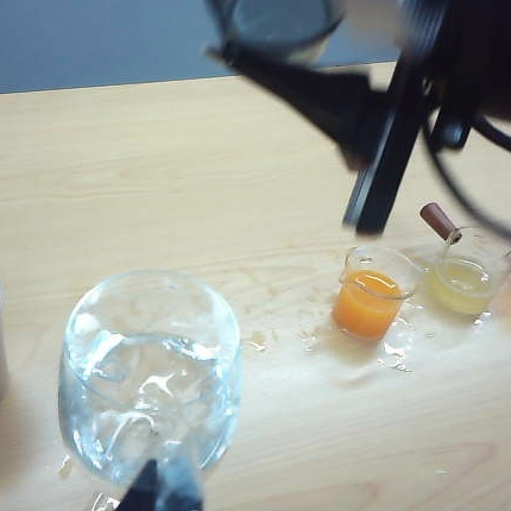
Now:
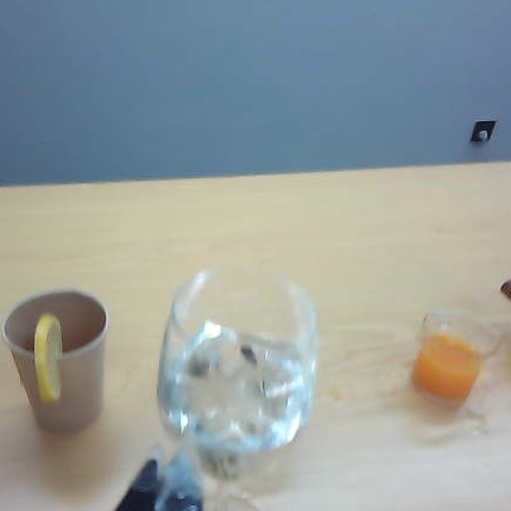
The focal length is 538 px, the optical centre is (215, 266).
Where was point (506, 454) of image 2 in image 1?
[422, 389]
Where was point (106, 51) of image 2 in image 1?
out of view
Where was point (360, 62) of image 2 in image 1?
out of view
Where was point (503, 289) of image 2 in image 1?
[422, 214]
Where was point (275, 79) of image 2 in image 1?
out of view
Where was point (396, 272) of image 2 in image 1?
[318, 195]
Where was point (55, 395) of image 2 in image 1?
out of view
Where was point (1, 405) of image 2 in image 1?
out of view
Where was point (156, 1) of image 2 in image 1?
out of view
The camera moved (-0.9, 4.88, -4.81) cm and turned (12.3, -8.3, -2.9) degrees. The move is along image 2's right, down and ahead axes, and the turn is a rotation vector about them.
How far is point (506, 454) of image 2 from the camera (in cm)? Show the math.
Same point in image 1: (422, 389)
Lens distortion: small
Corrected for the turn = (422, 389) rotated by (-12.3, 8.3, 2.9) degrees = (529, 548)
Shift in y = 548 - 454 = 94 px
Pixels from centre = 548 - 266 = 282 px
Depth = (focal length * move down - pixels from centre * move ahead) / shift = (538 * 4.88 - 282 * (-4.81)) / 94 = (2625.44 - (-1356.42)) / 94 = 3981.86 / 94 = 42.4 cm
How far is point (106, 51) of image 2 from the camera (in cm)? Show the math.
Same point in image 1: out of view, so can't triangulate
Depth ~ 162.8 cm
